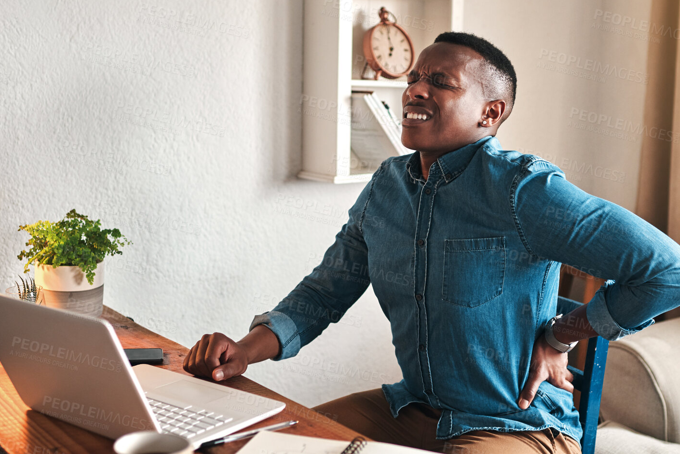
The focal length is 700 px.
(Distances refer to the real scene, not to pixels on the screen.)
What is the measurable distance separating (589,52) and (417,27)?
0.89 m

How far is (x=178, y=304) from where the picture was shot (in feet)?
6.57

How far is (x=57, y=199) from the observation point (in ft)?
5.70

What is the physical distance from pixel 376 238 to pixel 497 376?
375mm

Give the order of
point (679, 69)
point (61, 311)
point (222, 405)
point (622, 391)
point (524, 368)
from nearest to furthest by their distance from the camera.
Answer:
point (61, 311) → point (222, 405) → point (524, 368) → point (622, 391) → point (679, 69)

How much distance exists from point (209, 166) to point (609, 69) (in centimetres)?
172

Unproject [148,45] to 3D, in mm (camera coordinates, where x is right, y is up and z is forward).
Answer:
(-506, 480, 1832)

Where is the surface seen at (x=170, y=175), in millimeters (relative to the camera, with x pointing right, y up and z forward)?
(-470, 143, 1920)

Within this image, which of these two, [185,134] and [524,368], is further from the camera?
[185,134]

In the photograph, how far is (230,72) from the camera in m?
1.99

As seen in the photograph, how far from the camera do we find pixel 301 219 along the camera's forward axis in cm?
221

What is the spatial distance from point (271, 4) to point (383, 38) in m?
0.37

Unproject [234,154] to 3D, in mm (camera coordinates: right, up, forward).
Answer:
(-308, 213, 2031)

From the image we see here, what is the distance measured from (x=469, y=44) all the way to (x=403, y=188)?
325 mm

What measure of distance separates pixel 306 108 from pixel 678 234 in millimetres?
1414

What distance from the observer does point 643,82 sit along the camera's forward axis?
2692 mm

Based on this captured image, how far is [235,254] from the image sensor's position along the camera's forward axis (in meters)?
2.09

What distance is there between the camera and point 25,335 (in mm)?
919

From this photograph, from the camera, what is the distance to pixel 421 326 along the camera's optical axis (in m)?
1.40

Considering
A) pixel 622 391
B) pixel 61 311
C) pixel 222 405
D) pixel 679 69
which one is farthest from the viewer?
pixel 679 69

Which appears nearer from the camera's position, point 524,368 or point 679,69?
point 524,368

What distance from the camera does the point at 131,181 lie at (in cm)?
186

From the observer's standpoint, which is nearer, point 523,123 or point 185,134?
point 185,134
